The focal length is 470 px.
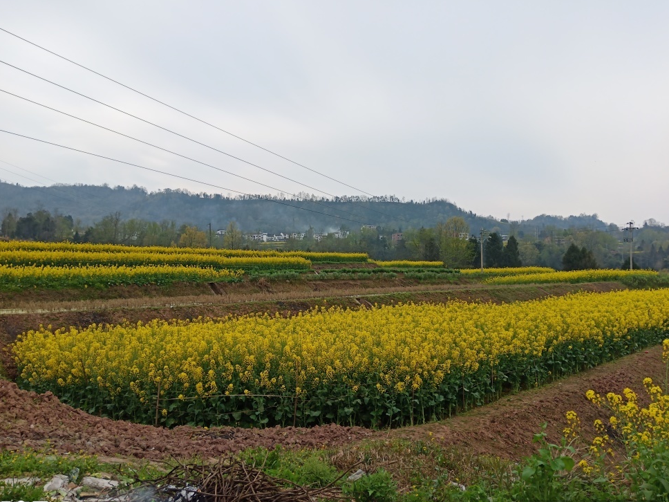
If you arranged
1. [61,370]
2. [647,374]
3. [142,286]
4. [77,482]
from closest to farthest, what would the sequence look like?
[77,482]
[61,370]
[647,374]
[142,286]

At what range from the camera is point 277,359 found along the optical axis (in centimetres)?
898

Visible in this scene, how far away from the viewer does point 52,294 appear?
20707 mm

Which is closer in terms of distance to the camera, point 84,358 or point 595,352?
point 84,358

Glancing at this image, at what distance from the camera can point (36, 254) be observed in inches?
1012

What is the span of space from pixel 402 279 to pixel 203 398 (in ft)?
114

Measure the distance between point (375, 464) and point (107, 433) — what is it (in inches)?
166

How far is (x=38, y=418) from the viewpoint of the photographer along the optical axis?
25.1 ft

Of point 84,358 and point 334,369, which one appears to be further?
point 84,358

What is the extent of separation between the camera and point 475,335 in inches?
414

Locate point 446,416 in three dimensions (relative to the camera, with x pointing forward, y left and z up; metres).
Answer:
(8.95, -2.12, -3.15)

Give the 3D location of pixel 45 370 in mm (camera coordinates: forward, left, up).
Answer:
(10479, 6414, -2650)

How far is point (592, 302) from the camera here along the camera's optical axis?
19574 millimetres

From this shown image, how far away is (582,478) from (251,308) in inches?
675

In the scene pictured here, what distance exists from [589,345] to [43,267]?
24.6 metres

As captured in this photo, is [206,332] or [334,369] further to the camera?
[206,332]

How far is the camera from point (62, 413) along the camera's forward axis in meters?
8.14

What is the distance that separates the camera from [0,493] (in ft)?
13.3

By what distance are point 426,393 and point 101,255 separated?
83.9ft

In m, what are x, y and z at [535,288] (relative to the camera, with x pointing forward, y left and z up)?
(34.96, -14.93, -2.81)

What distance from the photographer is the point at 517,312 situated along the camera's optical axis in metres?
15.2

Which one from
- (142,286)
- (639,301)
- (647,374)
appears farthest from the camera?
(142,286)

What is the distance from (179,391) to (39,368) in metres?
4.48
